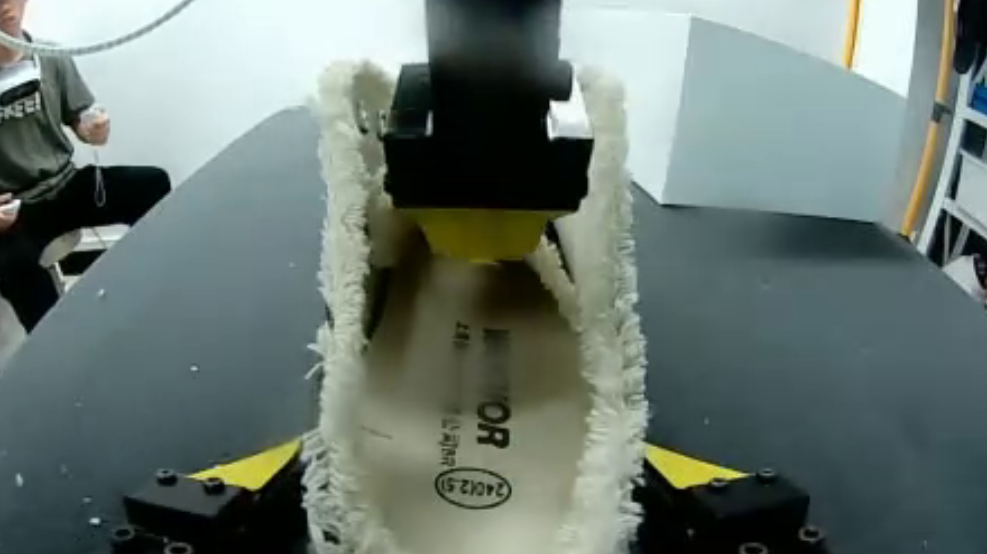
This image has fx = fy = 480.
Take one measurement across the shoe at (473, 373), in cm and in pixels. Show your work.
Actual size ≈ 6.4 cm
Edge pixels: (321, 369), (642, 379)
Apparent size = √((642 − 321)² + (379 − 369)²) = 321 px
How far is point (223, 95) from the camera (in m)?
1.344
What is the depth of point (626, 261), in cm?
10.3
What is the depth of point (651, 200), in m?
0.333
